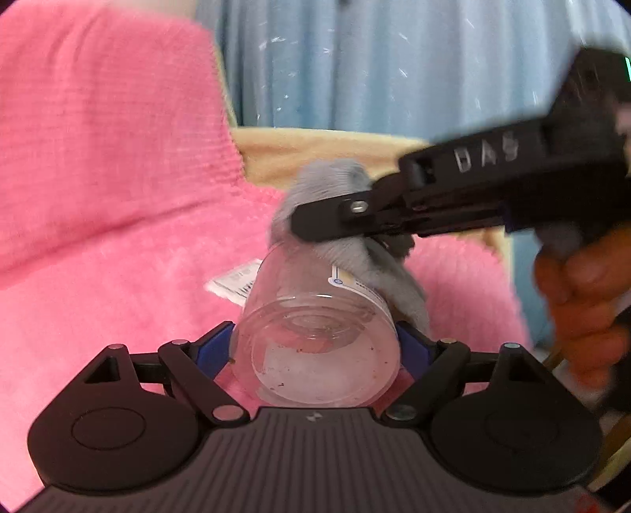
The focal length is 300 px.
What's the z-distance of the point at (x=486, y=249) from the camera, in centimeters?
46.3 cm
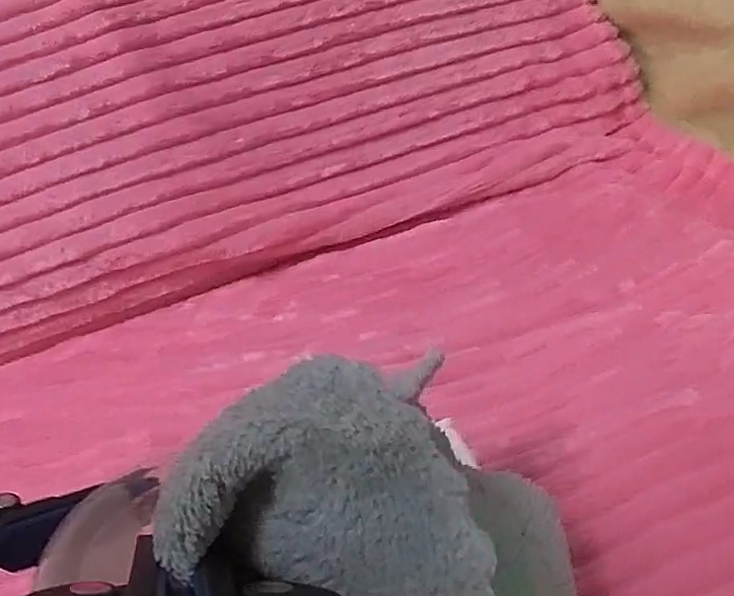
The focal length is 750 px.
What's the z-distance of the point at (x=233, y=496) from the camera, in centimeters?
11.1 cm
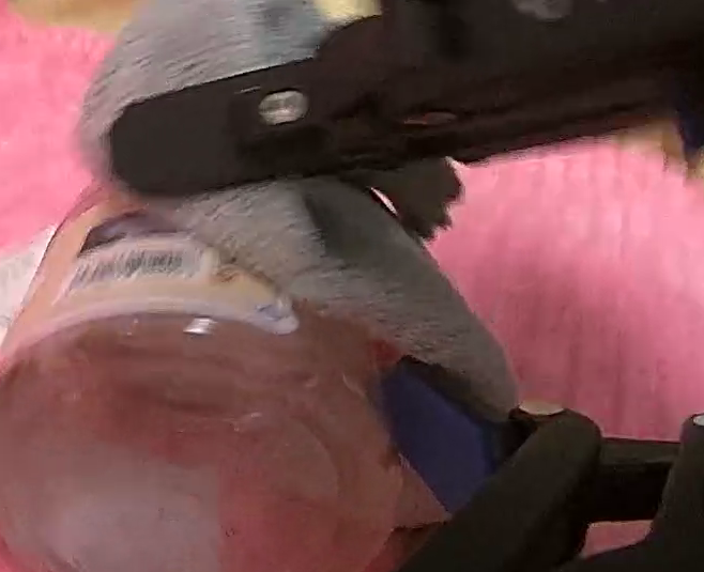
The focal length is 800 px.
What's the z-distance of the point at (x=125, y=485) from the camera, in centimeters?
12.3 cm
